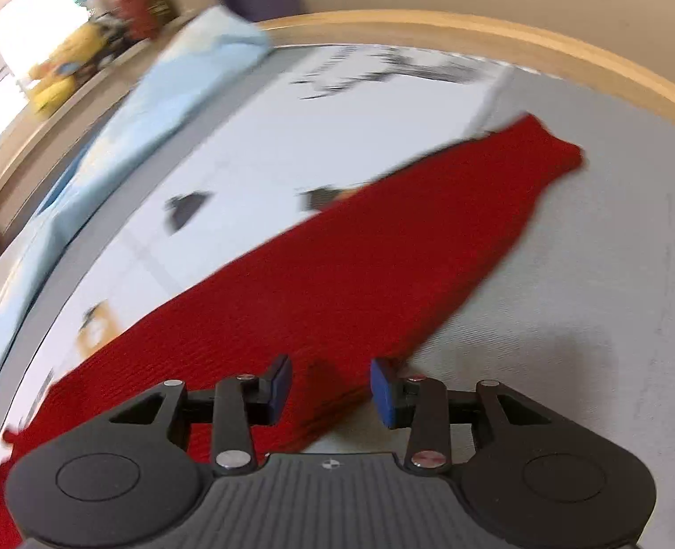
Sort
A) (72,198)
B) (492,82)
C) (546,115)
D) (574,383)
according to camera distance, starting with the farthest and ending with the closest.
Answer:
(72,198) > (492,82) > (546,115) > (574,383)

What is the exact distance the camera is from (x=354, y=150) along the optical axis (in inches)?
11.74

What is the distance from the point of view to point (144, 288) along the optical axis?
0.290 m

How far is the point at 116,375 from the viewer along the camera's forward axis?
22.0 centimetres

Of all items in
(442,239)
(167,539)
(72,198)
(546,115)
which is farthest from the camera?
(72,198)

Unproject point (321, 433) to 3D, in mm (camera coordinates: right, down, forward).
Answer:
(-8, 89, 171)

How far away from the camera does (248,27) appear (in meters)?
0.497

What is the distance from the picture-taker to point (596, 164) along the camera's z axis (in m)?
0.209

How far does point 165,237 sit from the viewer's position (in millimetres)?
320

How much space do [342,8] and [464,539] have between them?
1.155 metres

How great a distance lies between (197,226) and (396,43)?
400 mm

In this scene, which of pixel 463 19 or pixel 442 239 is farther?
pixel 463 19

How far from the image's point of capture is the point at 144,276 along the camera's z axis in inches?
11.78

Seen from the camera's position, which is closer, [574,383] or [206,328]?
[574,383]

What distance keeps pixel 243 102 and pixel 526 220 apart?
43.0 centimetres

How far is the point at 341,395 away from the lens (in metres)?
0.177

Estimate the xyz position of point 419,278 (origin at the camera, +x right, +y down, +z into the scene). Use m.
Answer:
(0.051, 0.002, 0.201)

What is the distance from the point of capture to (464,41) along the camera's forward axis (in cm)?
34.5

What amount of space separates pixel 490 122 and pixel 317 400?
0.282m

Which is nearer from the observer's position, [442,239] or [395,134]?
[442,239]

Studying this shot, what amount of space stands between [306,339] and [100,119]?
1.128m

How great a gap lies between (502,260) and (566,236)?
0.182ft

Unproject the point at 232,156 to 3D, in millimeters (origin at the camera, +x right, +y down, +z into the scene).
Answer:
(-123, -140, 362)
